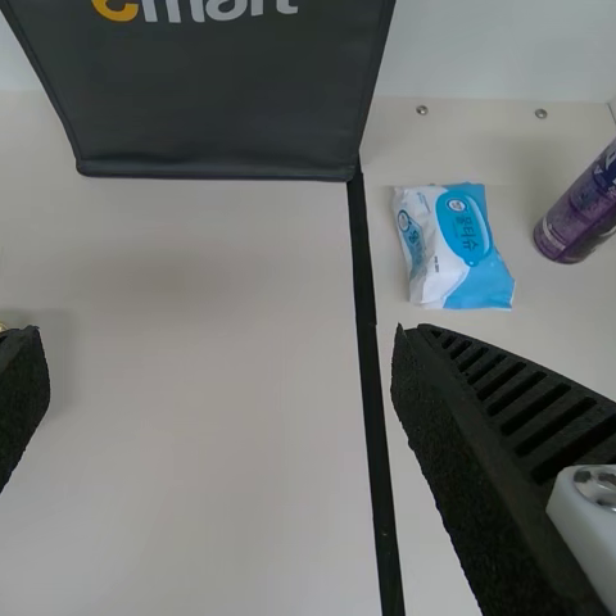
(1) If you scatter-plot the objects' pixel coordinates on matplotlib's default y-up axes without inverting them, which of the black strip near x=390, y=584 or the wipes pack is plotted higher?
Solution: the black strip
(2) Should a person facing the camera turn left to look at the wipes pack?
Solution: yes
